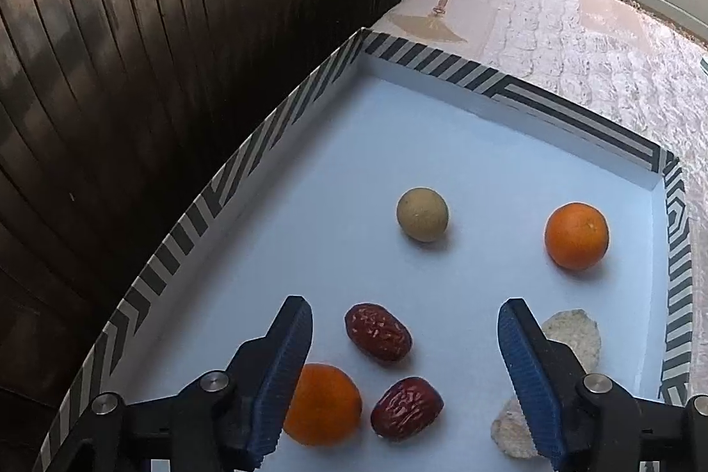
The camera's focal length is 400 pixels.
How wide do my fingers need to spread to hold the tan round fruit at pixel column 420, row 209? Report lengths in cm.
2.5
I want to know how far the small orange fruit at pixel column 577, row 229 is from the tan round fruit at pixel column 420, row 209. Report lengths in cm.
7.5
